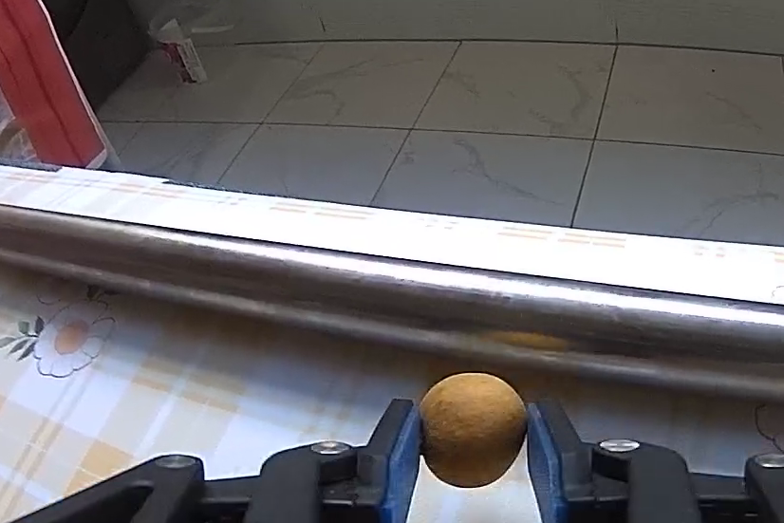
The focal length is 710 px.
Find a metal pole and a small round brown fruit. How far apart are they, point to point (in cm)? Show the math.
Metal pole: at (473, 302), depth ≈ 20.3 cm
Small round brown fruit: at (473, 438), depth ≈ 12.4 cm
Offset across the image ≈ 1.8 cm
Depth offset = 20.3 − 12.4 = 7.9 cm
Straight-line distance = √(offset across the image² + depth offset²) = √(1.8² + 7.9²) = 8.1 cm
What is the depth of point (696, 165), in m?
0.990
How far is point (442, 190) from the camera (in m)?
1.043
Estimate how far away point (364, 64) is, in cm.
133.5
